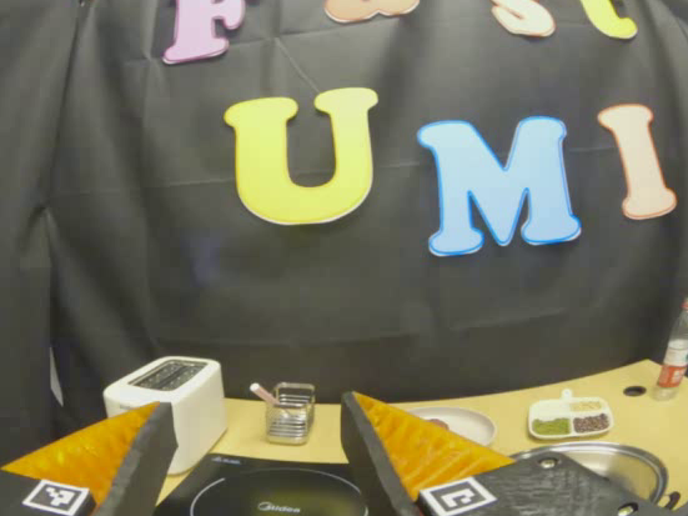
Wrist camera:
Q1. Depth reading at point [523, 136]?
a) 122.3 centimetres b) 85.5 centimetres
A1. b) 85.5 centimetres

Q2. distance from camera to point [480, 243]?
a) 86.7 centimetres b) 150.8 centimetres
A2. a) 86.7 centimetres

Q3. dist point [490, 371] to point [100, 466]?
a) 38.1 centimetres b) 140.3 centimetres c) 58.8 centimetres d) 90.8 centimetres
A3. d) 90.8 centimetres

Q4. Which is the far one, point [401, 155] or point [100, 466]?
a) point [401, 155] b) point [100, 466]
A4. a) point [401, 155]

Q5. So how far away from us is point [53, 145] in this picture?
a) 34.3 centimetres b) 85.0 centimetres c) 21.8 centimetres d) 54.0 centimetres
A5. b) 85.0 centimetres

Q6. Say the depth of point [490, 371].
a) 45.9 centimetres b) 86.5 centimetres
A6. b) 86.5 centimetres

Q7. Tell me how far it is between point [523, 136] and point [480, 243].
a) 98.8 centimetres b) 176.7 centimetres c) 30.9 centimetres d) 55.2 centimetres
A7. c) 30.9 centimetres

Q8. point [55, 425] further than 40 centimetres from cam
a) Yes b) No
A8. a) Yes

